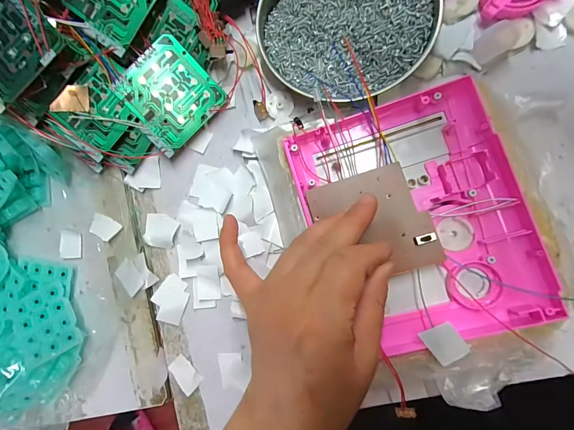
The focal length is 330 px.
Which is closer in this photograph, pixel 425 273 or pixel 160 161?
pixel 425 273

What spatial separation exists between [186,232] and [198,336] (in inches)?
3.57

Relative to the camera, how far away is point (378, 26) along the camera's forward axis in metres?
0.267

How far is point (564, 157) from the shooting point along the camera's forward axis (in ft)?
0.877

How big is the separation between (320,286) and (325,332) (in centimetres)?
2.4

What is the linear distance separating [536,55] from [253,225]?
0.833 feet

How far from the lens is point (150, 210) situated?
11.51 inches

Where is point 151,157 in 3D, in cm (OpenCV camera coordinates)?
(-12.4, -5.2, 29.2)

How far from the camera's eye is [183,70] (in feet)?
0.895

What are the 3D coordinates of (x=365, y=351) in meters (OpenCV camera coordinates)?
(0.042, 0.075, 0.190)

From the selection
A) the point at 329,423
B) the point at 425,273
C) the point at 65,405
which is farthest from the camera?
the point at 65,405

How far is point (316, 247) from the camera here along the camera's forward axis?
0.663 feet

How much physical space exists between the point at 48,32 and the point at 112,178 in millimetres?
119

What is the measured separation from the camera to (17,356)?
267 millimetres

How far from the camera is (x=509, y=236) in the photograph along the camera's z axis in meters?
0.233

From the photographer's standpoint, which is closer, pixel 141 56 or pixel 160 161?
pixel 141 56

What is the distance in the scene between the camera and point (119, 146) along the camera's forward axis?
277 millimetres

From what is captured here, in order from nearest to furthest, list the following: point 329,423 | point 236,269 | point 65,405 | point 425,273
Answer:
point 329,423 < point 236,269 < point 425,273 < point 65,405

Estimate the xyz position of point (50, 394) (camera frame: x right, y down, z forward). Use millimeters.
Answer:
(-200, 153, 265)

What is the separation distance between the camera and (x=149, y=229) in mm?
289

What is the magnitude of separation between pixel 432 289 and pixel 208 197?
0.186 meters

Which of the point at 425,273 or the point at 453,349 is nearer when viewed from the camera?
the point at 453,349

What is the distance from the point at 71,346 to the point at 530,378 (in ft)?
1.172
